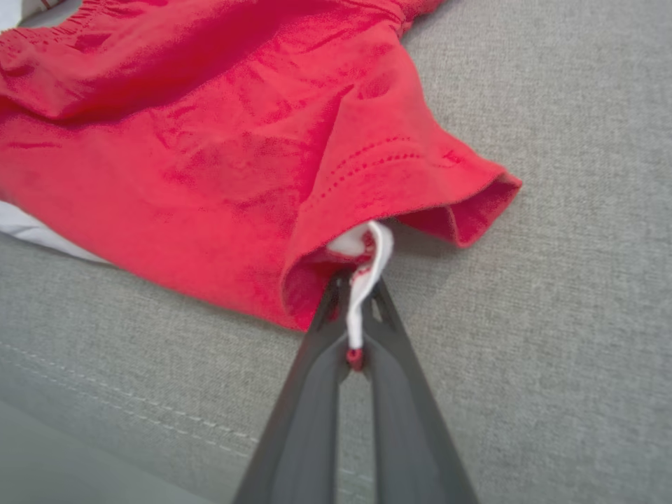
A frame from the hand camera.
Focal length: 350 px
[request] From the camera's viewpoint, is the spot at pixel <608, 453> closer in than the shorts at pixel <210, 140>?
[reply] yes
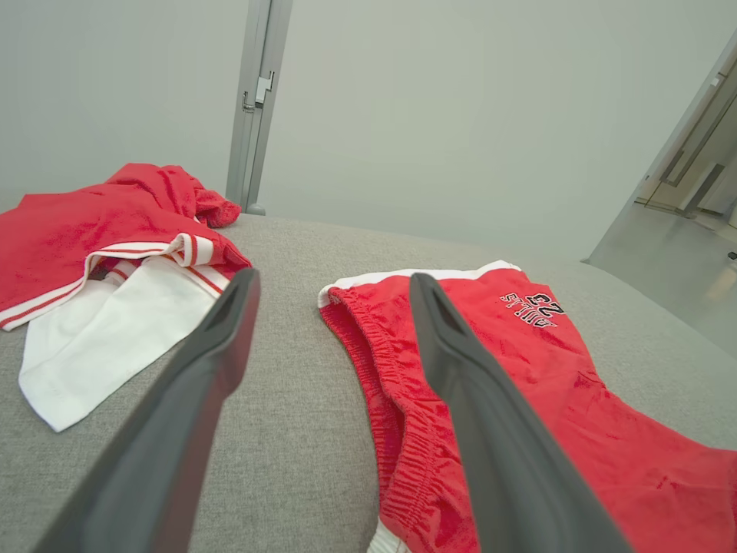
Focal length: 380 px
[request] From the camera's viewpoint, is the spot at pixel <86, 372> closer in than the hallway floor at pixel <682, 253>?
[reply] yes
